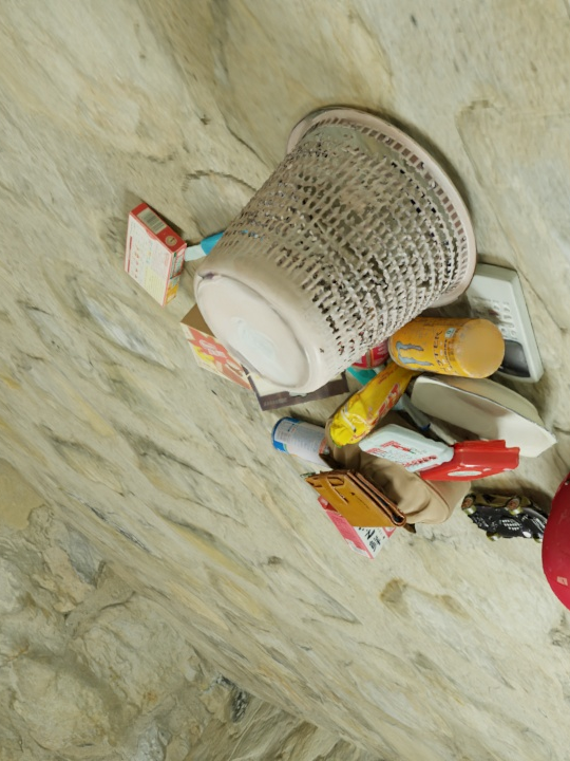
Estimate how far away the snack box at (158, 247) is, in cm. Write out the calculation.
Endpoints: (155, 210), (155, 300)
Real size ≈ 11.7 cm
Apparent size = 300 - 210 = 90 px
Focal length ≈ 970 px
Depth = focal length * real size / apparent size = 970 * 11.7 / 90 = 126.1 cm
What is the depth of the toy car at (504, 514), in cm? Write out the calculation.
Endpoints: (462, 510), (547, 515)
Real size ≈ 11.1 cm
Apparent size = sqrt((547 - 462)^2 + (515 - 510)^2) = 85 px
Depth = focal length * real size / apparent size = 970 * 11.1 / 85 = 126.7 cm
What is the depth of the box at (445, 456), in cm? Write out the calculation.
Endpoints: (357, 444), (516, 467)
Real size ≈ 18.4 cm
Apparent size = sqrt((516 - 357)^2 + (467 - 444)^2) = 161 px
Depth = focal length * real size / apparent size = 970 * 18.4 / 161 = 110.9 cm
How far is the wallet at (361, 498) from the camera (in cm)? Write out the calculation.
Endpoints: (305, 476), (405, 524)
Real size ≈ 14.4 cm
Apparent size = sqrt((405 - 305)^2 + (524 - 476)^2) = 111 px
Depth = focal length * real size / apparent size = 970 * 14.4 / 111 = 125.8 cm
